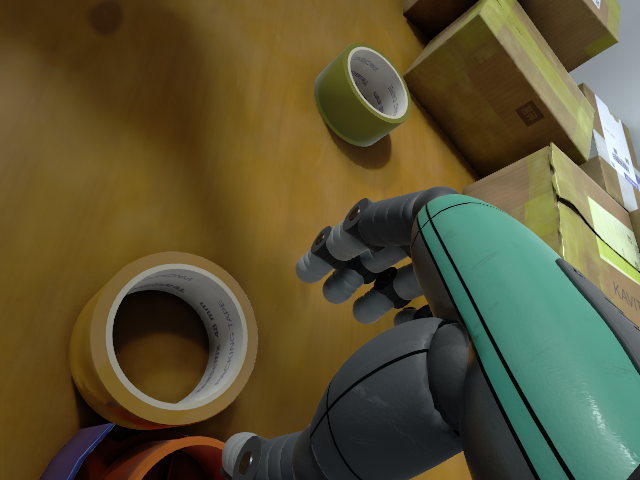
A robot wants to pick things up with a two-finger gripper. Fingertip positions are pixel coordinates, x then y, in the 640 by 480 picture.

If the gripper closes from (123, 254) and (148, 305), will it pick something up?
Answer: Yes

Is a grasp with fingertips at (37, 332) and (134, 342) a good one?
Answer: Yes

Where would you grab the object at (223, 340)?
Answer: [[121, 254], [145, 306]]

